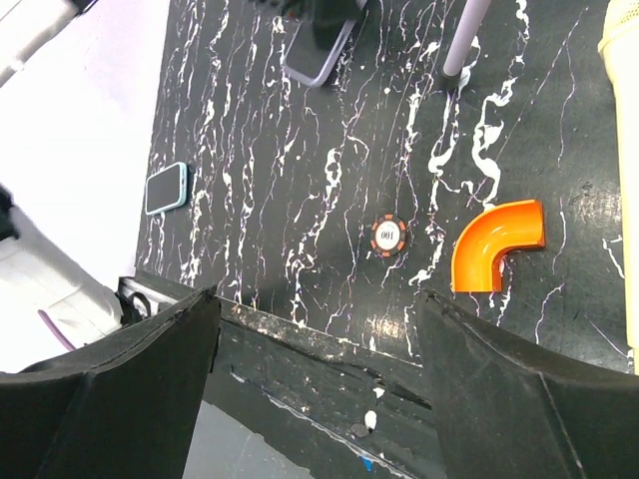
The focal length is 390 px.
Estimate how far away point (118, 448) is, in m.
0.07
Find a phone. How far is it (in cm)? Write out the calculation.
Position in the image: (165, 195)
Endpoints: (166, 168), (166, 210)
Apparent span = 210 - 168 = 42 px
Physical span: about 7.8 cm
Depth = focal length * physical span / apparent span = 390 * 7.8 / 42 = 72.4 cm
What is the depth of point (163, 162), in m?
0.76
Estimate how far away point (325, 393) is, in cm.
41.4
